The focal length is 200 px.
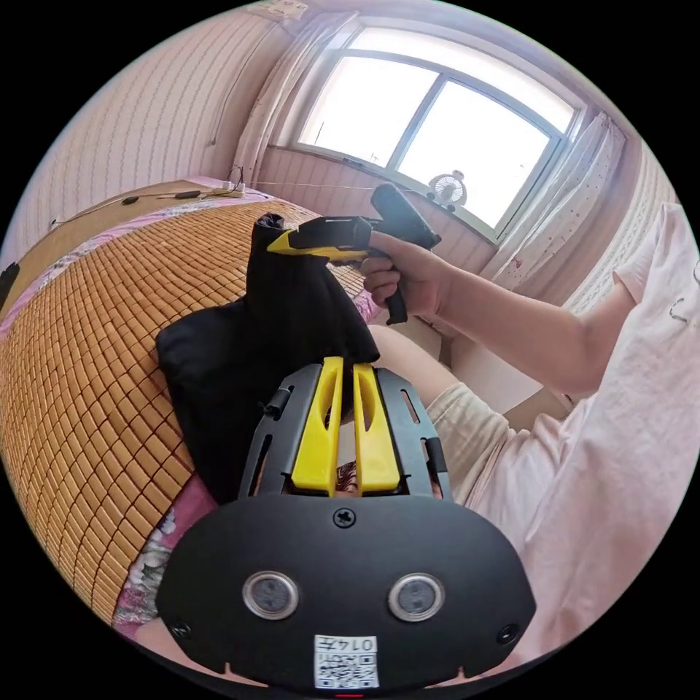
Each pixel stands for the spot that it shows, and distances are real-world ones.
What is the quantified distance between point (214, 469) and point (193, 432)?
0.05 meters

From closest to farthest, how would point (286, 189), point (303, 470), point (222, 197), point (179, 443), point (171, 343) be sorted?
point (303, 470) < point (179, 443) < point (171, 343) < point (222, 197) < point (286, 189)

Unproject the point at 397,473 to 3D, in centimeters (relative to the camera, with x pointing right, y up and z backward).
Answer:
(1.5, -4.0, -6.3)

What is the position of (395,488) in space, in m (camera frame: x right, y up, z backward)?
(0.014, -0.044, -0.061)

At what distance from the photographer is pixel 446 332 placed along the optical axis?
1646mm

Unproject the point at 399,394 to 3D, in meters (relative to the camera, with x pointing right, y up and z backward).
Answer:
(0.022, -0.017, -0.094)

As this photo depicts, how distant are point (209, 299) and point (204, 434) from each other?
0.28m

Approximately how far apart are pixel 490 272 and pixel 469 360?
0.66 metres

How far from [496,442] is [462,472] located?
5.4 cm

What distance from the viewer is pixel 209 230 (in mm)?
519

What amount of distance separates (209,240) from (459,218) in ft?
4.89

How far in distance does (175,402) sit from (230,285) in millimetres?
288

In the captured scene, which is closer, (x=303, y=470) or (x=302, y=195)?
(x=303, y=470)

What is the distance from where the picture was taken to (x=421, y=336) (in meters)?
1.52

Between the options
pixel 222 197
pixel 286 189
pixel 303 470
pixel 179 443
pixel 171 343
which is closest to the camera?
pixel 303 470

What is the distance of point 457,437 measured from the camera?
0.689 ft

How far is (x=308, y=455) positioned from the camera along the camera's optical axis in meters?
0.07

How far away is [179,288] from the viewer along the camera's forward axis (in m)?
0.33

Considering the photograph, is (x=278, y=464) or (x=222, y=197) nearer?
(x=278, y=464)

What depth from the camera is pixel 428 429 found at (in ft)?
0.26

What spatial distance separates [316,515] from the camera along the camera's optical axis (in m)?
0.05

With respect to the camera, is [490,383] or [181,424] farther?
[490,383]

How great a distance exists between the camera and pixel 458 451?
0.20 meters
